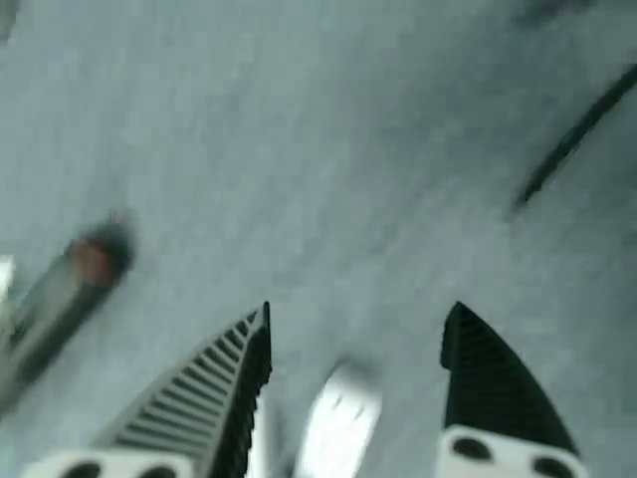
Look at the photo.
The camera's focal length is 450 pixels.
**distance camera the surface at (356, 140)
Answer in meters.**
0.239 m

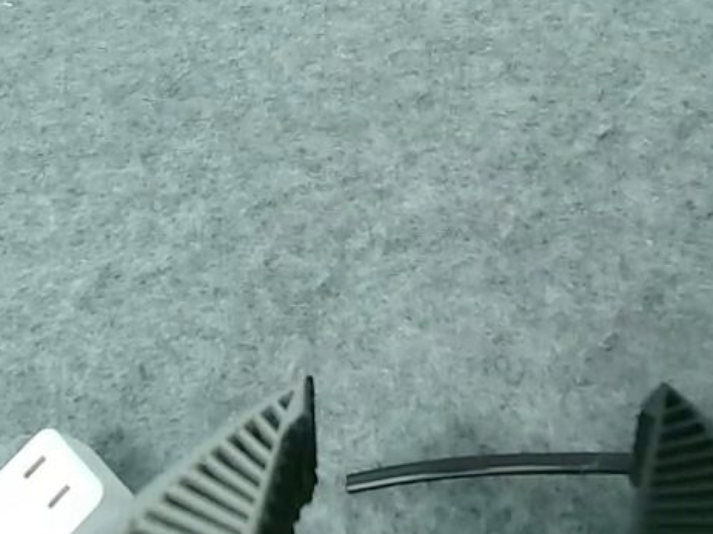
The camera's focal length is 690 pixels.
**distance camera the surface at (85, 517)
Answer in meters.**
0.176 m

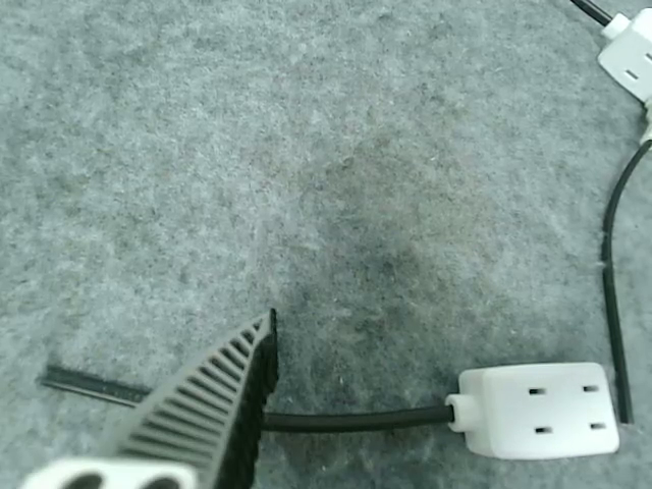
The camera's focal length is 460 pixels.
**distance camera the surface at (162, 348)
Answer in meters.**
0.146 m

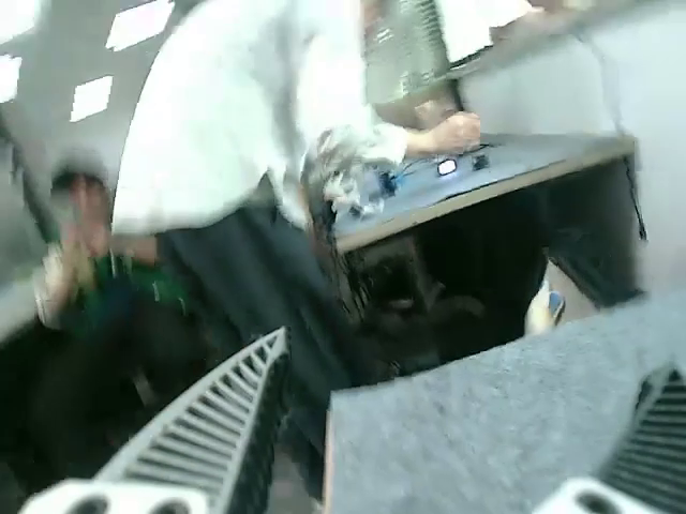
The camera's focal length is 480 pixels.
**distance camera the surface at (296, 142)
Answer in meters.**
0.746 m

